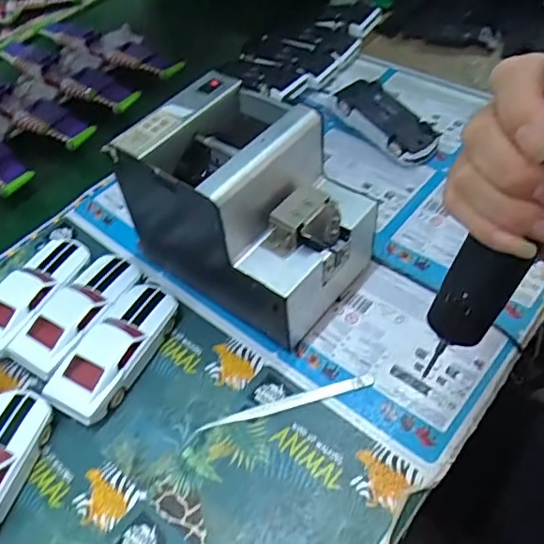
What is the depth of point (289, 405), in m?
0.412
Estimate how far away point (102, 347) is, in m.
0.433
